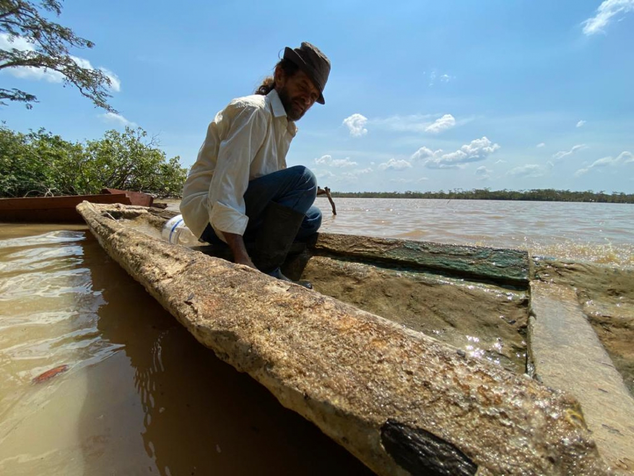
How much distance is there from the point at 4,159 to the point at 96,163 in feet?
7.82

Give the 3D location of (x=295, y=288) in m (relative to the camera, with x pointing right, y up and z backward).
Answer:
(-0.05, -0.13, -0.76)

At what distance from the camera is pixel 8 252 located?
2744 mm

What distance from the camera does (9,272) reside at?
210 cm

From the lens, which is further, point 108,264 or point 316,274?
point 108,264

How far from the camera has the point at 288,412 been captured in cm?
84

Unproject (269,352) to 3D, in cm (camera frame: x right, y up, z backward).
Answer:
(-9, -22, -58)

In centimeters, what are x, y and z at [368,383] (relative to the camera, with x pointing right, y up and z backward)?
(8, -22, -46)

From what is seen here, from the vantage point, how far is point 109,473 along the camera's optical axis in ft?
2.18

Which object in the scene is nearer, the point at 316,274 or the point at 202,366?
the point at 202,366

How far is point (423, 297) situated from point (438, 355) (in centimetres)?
100

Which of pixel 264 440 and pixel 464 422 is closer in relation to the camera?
pixel 464 422

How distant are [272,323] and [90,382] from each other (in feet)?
2.48

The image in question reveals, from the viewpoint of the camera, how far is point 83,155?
827cm

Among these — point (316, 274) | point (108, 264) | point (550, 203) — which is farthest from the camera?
point (550, 203)

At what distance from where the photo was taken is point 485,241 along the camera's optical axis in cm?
490

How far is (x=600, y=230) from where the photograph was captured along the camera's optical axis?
613cm

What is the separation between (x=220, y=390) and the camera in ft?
3.05

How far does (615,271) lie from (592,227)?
7364 millimetres

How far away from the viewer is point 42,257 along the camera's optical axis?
265 centimetres

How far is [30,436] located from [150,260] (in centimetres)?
62

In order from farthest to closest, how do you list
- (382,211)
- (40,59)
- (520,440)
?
(382,211) > (40,59) > (520,440)

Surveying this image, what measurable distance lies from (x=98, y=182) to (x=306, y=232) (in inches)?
351
